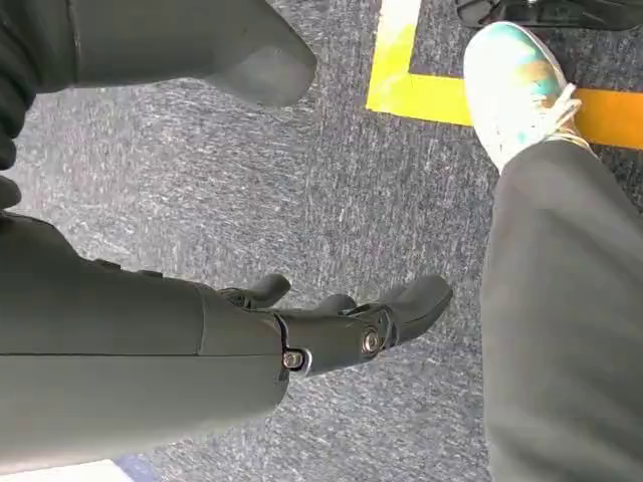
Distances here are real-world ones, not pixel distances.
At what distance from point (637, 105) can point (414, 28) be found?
1.049 ft

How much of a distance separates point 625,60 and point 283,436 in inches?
35.63

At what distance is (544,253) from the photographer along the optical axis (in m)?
0.371

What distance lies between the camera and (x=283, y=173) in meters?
0.837

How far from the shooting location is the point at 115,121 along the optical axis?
44.17 inches

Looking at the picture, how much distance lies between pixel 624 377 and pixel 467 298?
417 millimetres

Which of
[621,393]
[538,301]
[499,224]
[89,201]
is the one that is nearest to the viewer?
[621,393]

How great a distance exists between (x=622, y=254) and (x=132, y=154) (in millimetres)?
1067

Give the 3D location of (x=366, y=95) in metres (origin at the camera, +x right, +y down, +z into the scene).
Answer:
(0.074, -0.238, 0.714)

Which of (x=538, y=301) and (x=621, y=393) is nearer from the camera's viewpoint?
(x=621, y=393)

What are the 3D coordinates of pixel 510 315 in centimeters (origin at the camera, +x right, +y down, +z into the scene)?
(15.2, 6.0, 34.4)

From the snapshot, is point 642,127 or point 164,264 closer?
point 642,127

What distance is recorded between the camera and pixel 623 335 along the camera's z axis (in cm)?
28.7

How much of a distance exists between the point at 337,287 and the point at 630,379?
22.60 inches

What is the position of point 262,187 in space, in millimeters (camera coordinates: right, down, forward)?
(-117, -107, 871)

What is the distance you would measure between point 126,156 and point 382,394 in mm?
851

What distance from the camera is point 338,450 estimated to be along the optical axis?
0.871m

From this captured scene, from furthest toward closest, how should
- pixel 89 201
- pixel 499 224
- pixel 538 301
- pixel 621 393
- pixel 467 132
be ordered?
pixel 89 201, pixel 467 132, pixel 499 224, pixel 538 301, pixel 621 393

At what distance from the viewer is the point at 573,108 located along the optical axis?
49.3 centimetres

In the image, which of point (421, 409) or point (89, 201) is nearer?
point (421, 409)

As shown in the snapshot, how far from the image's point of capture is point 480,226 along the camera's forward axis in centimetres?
64.4

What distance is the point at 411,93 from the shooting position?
67.3 centimetres

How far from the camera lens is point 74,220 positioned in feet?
4.331
